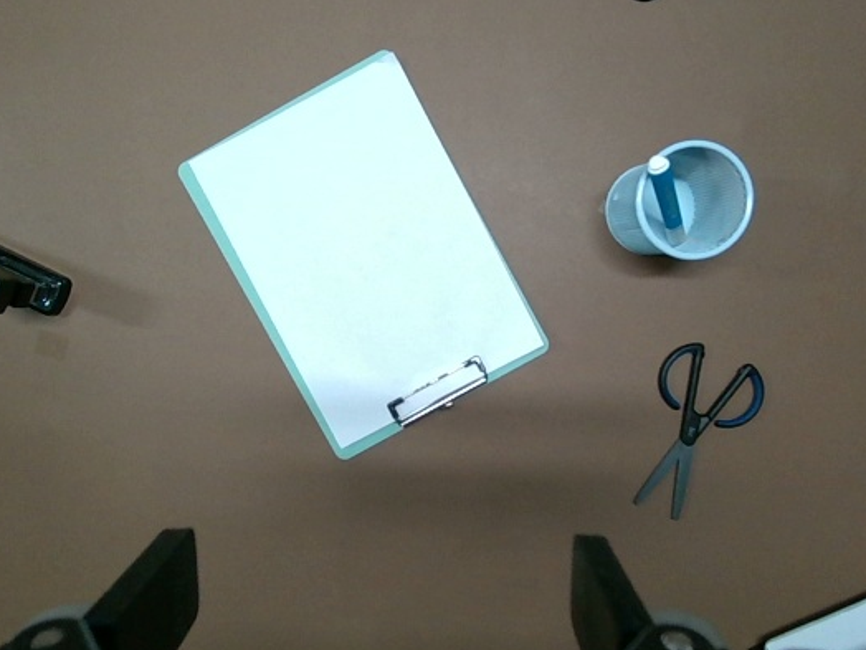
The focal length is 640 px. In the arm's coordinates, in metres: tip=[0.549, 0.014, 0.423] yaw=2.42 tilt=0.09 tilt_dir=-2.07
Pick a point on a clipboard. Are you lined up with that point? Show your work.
Clipboard: at (349, 230)
Going straight down, the gripper lands at: (425, 368)
Offset right in the picture ≈ -0.068 m
Offset up in the picture ≈ 0.125 m
Picture right, in the arm's axes = (cos(yaw), sin(yaw)) = (cos(2.42), sin(2.42)) = (-0.751, 0.661)
Picture up, in the arm's axes = (-sin(yaw), cos(yaw)) = (-0.661, -0.751)
Move = offset right × picture right + offset up × picture up = -0.068 × (-0.751, 0.661) + 0.125 × (-0.661, -0.751) = (-0.032, -0.139) m
Target = tip + move = (0.549, 0.014) + (-0.032, -0.139) = (0.517, -0.125) m
Length of the move = √((-0.032)² + (-0.139)²) = 0.143 m
Lined up (within 0.02 m)? 0.143 ≥ 0.02, so no
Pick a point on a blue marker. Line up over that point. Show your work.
Blue marker: at (661, 174)
Going straight down, the gripper lands at: (425, 368)
Offset right in the picture ≈ 0.176 m
Offset up in the picture ≈ 0.152 m
Picture right, in the arm's axes = (cos(yaw), sin(yaw)) = (cos(2.42), sin(2.42)) = (-0.751, 0.661)
Picture up, in the arm's axes = (-sin(yaw), cos(yaw)) = (-0.661, -0.751)
Move = offset right × picture right + offset up × picture up = 0.176 × (-0.751, 0.661) + 0.152 × (-0.661, -0.751) = (-0.233, 0.002) m
Target = tip + move = (0.549, 0.014) + (-0.233, 0.002) = (0.316, 0.016) m
Length of the move = √((-0.233)² + 0.002²) = 0.233 m
Lined up before the move (within 0.02 m)? 0.233 ≥ 0.02, so no
